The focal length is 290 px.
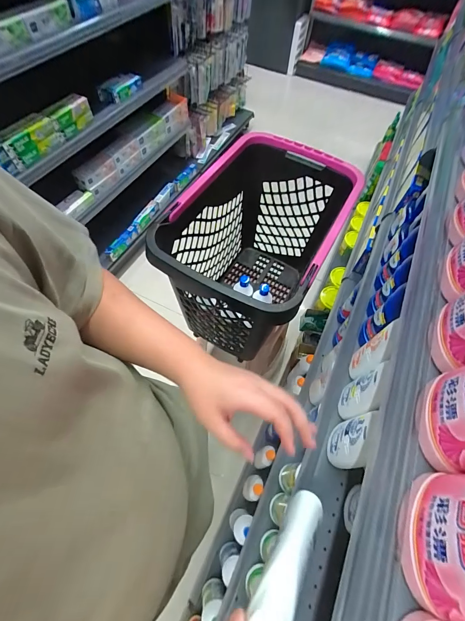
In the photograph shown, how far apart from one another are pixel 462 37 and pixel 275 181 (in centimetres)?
85.7

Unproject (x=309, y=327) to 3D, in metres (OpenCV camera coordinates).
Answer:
(0.358, 0.078, 1.355)

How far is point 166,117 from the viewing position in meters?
1.54

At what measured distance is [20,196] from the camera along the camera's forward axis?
0.28 metres

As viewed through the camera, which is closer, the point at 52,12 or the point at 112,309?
the point at 112,309

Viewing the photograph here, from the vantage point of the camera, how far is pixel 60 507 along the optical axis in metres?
0.19

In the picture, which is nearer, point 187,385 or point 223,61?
point 187,385

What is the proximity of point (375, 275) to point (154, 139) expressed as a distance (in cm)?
136.3

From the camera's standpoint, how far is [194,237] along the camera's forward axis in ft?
2.72

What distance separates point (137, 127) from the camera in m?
1.54

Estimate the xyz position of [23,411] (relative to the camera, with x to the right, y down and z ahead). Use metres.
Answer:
(-0.128, 0.061, 0.177)

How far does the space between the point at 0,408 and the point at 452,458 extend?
0.34 m

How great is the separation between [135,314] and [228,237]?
70.9 cm

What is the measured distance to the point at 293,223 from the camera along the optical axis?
1.04 meters

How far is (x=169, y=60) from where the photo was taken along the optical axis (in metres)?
1.38

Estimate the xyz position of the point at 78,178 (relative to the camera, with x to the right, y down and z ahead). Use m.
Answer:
(-0.697, -0.599, 1.317)

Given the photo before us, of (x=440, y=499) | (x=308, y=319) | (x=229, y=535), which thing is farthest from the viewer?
(x=308, y=319)

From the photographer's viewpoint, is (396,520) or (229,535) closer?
(396,520)

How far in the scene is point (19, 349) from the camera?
0.592ft

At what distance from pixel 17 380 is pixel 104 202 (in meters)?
1.49

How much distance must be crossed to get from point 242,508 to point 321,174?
1.15 m

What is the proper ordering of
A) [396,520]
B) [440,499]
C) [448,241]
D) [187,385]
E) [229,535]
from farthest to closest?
[229,535], [448,241], [187,385], [396,520], [440,499]

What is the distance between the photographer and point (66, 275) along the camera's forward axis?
0.32m
